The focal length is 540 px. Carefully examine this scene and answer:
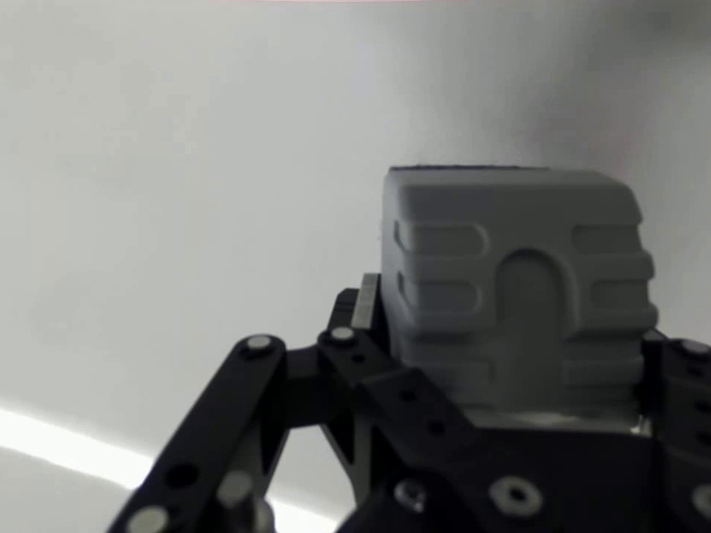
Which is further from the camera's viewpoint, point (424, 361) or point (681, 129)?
point (681, 129)

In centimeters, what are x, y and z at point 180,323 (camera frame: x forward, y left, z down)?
(28.5, 9.3, 3.0)

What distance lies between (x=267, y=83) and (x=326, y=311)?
0.114 metres

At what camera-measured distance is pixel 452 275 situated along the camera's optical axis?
0.126m

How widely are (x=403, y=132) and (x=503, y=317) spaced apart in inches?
5.57

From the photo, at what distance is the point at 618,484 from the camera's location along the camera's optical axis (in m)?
0.089

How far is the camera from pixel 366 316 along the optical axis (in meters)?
0.142

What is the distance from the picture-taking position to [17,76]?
0.833 ft

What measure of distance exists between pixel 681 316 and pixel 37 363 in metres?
0.334

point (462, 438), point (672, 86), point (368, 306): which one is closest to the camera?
point (462, 438)

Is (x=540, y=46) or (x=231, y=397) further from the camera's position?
(x=540, y=46)

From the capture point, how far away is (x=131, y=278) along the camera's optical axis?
27.9 cm

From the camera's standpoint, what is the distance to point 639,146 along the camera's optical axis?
0.239m

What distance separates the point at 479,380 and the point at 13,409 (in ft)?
0.958

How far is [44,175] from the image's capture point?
26.7 cm

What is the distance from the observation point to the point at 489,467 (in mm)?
81

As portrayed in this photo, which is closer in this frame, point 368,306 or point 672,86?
point 368,306

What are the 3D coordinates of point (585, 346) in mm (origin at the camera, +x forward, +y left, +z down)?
(129, -55, 19)

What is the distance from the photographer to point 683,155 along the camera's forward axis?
239 millimetres

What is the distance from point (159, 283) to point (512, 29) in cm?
20.8

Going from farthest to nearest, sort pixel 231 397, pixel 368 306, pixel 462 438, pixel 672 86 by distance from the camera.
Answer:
1. pixel 672 86
2. pixel 368 306
3. pixel 231 397
4. pixel 462 438

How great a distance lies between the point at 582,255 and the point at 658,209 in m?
0.145

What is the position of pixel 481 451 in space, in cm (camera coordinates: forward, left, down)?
(8.5, -2.0, 2.9)
